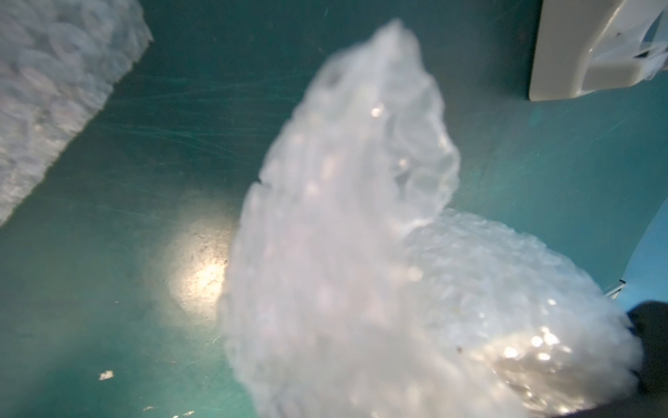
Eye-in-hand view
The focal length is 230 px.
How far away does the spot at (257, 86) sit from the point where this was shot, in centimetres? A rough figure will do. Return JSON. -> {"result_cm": 10}
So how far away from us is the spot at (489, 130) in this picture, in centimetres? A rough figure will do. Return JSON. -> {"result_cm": 15}
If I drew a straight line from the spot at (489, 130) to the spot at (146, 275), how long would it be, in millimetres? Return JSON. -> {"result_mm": 211}
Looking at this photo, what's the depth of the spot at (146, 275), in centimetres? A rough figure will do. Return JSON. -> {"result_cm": 11}
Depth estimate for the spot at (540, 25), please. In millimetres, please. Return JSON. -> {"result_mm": 128}
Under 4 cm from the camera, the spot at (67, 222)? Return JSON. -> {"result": false}
